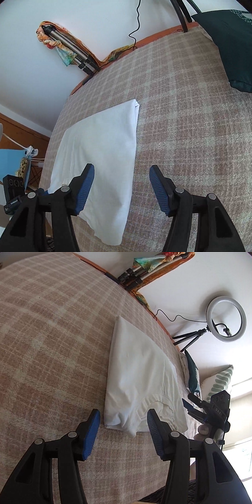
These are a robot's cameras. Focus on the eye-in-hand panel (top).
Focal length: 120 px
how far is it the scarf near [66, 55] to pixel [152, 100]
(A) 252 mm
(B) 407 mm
(B) 407 mm
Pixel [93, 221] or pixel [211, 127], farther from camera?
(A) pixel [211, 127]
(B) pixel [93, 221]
(B) pixel [93, 221]
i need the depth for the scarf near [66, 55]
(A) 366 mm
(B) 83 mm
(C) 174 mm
(A) 366 mm
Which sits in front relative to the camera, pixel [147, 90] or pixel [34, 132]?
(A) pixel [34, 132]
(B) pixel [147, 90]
(B) pixel [147, 90]
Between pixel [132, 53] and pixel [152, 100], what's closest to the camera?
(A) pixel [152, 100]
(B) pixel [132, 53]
(A) pixel [152, 100]
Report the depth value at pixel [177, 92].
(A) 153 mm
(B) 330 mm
(A) 153 mm
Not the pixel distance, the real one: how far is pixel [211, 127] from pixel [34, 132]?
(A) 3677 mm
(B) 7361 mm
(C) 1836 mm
(C) 1836 mm
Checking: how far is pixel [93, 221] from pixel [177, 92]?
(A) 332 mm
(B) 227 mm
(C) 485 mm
(B) 227 mm
